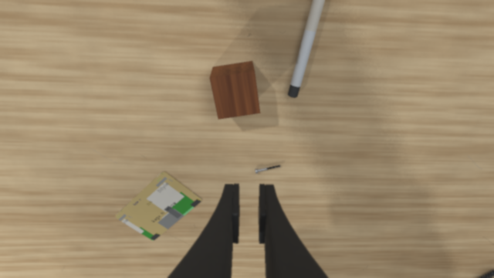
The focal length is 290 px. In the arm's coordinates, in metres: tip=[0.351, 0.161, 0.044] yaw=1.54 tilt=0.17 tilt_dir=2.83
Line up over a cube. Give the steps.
Cube: at (235, 89)
Spot straight below the gripper: (242, 92)
Offset right in the image ≈ -0.005 m
Offset up in the image ≈ 0.002 m
Image right, in the arm's axes = (cos(yaw), sin(yaw)) = (cos(1.54), sin(1.54)) = (0.031, 1.000)
Image up, in the arm's axes = (-sin(yaw), cos(yaw)) = (-1.000, 0.031)
Move = offset right × image right + offset up × image up = -0.005 × (0.031, 1.000) + 0.002 × (-1.000, 0.031) = (-0.002, -0.005) m
Goal = tip + move = (0.351, 0.161) + (-0.002, -0.005) = (0.349, 0.156) m
Length of the move = √((-0.002)² + (-0.005)²) = 0.005 m
Lined up to begin with (within 0.02 m)? 0.005 < 0.02, so yes
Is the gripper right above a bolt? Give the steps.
Bolt: at (265, 168)
Spot straight below the gripper: (242, 92)
Offset right in the image ≈ 0.025 m
Offset up in the image ≈ -0.091 m
Image right, in the arm's axes = (cos(yaw), sin(yaw)) = (cos(1.54), sin(1.54)) = (0.031, 1.000)
Image up, in the arm's axes = (-sin(yaw), cos(yaw)) = (-1.000, 0.031)
Move = offset right × image right + offset up × image up = 0.025 × (0.031, 1.000) + (-0.091) × (-1.000, 0.031) = (0.092, 0.022) m
Goal = tip + move = (0.351, 0.161) + (0.092, 0.022) = (0.443, 0.183) m
Length of the move = √(0.092² + 0.022²) = 0.095 m
Lined up (within 0.02 m)? 0.095 ≥ 0.02, so no
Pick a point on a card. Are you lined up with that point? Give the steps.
Card: at (158, 206)
Spot straight below the gripper: (242, 92)
Offset right in the image ≈ -0.091 m
Offset up in the image ≈ -0.141 m
Image right, in the arm's axes = (cos(yaw), sin(yaw)) = (cos(1.54), sin(1.54)) = (0.031, 1.000)
Image up, in the arm's axes = (-sin(yaw), cos(yaw)) = (-1.000, 0.031)
Move = offset right × image right + offset up × image up = -0.091 × (0.031, 1.000) + (-0.141) × (-1.000, 0.031) = (0.138, -0.095) m
Goal = tip + move = (0.351, 0.161) + (0.138, -0.095) = (0.489, 0.066) m
Length of the move = √(0.138² + (-0.095)²) = 0.168 m
Lined up (within 0.02 m)? 0.168 ≥ 0.02, so no
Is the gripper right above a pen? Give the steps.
Pen: at (306, 47)
Spot straight below the gripper: (242, 92)
Offset right in the image ≈ 0.052 m
Offset up in the image ≈ 0.029 m
Image right, in the arm's axes = (cos(yaw), sin(yaw)) = (cos(1.54), sin(1.54)) = (0.031, 1.000)
Image up, in the arm's axes = (-sin(yaw), cos(yaw)) = (-1.000, 0.031)
Move = offset right × image right + offset up × image up = 0.052 × (0.031, 1.000) + 0.029 × (-1.000, 0.031) = (-0.027, 0.053) m
Goal = tip + move = (0.351, 0.161) + (-0.027, 0.053) = (0.324, 0.214) m
Length of the move = √((-0.027)² + 0.053²) = 0.059 m
Lined up (within 0.02 m)? 0.059 ≥ 0.02, so no
